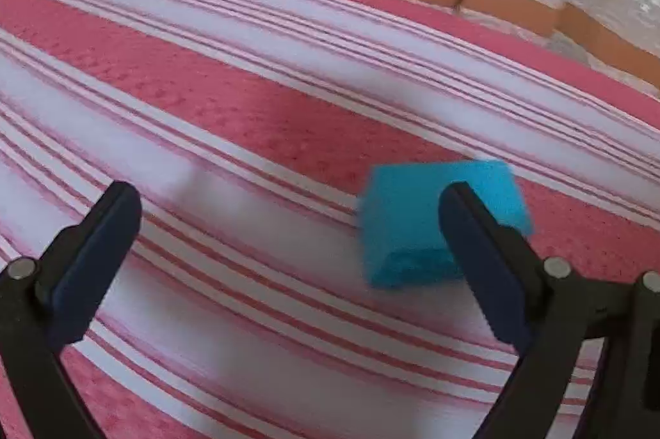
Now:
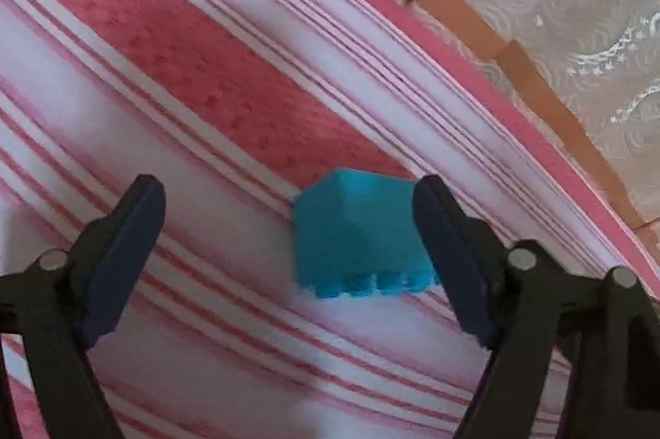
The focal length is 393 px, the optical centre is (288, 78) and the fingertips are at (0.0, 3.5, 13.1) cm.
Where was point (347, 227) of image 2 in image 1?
[394, 224]
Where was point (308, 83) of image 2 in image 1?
[360, 107]
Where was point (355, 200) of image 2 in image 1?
[400, 197]
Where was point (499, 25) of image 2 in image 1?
out of view
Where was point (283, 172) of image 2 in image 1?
[346, 187]
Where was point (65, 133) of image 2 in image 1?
[152, 190]
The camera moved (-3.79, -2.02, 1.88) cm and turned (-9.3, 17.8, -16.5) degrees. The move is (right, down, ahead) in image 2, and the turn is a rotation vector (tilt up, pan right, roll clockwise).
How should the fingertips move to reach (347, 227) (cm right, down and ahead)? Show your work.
Same point in image 1: (394, 224)
Lens distortion: large, but it has little effect on this depth
With the camera's turn undone = (394, 224) rotated by (9.3, -17.8, 16.5) degrees = (235, 159)
Parallax in x = 235 - 347 = -112 px
Pixels from centre = 235 - 288 = -53 px
Depth = (focal length * move right - pixels from centre * move ahead) / parallax = (393 * (-3.79) - (-53) * 1.88) / (-112) = (-1489.47 - (-99.64)) / (-112) = -1389.83 / (-112) = 12.4 cm
Right of the camera: about 2.0 cm
Down from the camera: about 5.0 cm
From the fingertips = (right, down, depth) - fingertips = (2.0, 5.0, 12.4) - (0.0, 3.5, 13.1) = (2.0, 1.5, -0.7) cm
If I closed now, would that point be between the fingertips? maybe
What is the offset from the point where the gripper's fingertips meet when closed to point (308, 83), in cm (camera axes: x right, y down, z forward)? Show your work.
Same point in image 1: (360, 107)
Lens distortion: small
With the camera's turn undone = (360, 107) rotated by (9.3, -17.8, 16.5) degrees = (236, 45)
Parallax in x = 236 - 308 = -72 px
Pixels from centre = 236 - 288 = -52 px
Depth = (focal length * move right - pixels from centre * move ahead) / parallax = (393 * (-3.79) - (-52) * 1.88) / (-72) = (-1489.47 - (-97.76)) / (-72) = -1391.71 / (-72) = 19.3 cm
Right of the camera = (x - centre x) * depth / focal length = (308 - 288) * 19.3 / 393 = 1.0 cm
Down from the camera = (y - centre y) * depth / focal length = (83 - 78) * 19.3 / 393 = 0.2 cm
From the fingertips = (right, down, depth) - fingertips = (1.0, 0.2, 19.3) - (0.0, 3.5, 13.1) = (1.0, -3.3, 6.2) cm
If I closed now, would that point be between the fingertips? no
